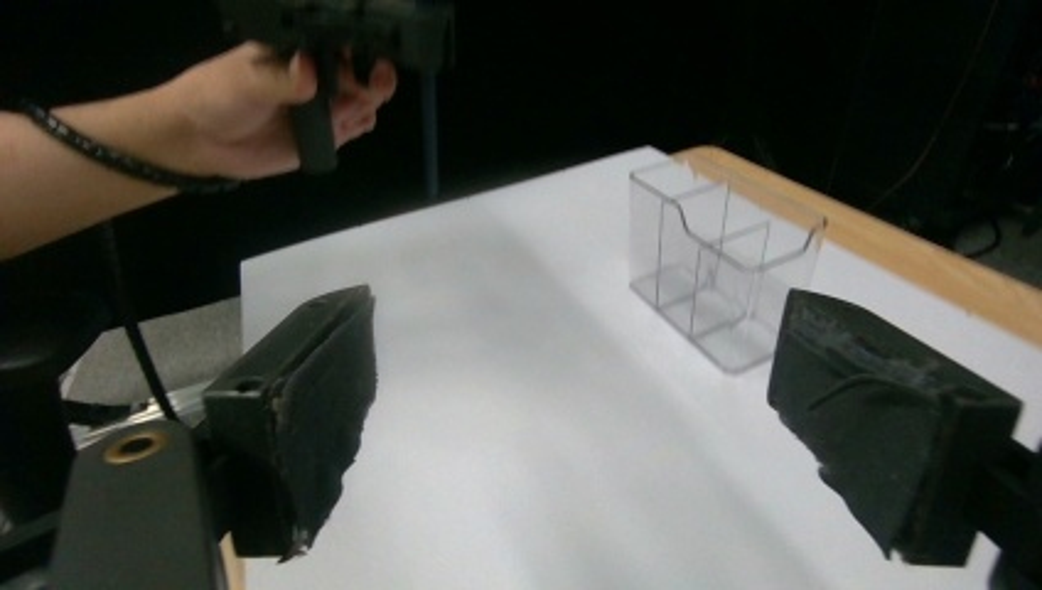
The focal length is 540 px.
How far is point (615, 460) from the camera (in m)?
0.32
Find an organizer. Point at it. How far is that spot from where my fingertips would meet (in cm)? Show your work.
Where the fingertips would meet: at (562, 335), depth ≈ 11.2 cm
Organizer: at (726, 239), depth ≈ 34.9 cm
Forward = object depth - fingertip depth = 34.9 - 11.2 = 23.7 cm
Right of the fingertips ≈ 12.7 cm
Down from the fingertips ≈ -4.5 cm
Distance = sqrt(forward^2 + right^2 + down^2) = sqrt(23.7^2 + 12.7^2 + (-4.5)^2) = 27.3 cm
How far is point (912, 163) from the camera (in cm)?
134.1
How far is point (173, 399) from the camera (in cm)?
130.4
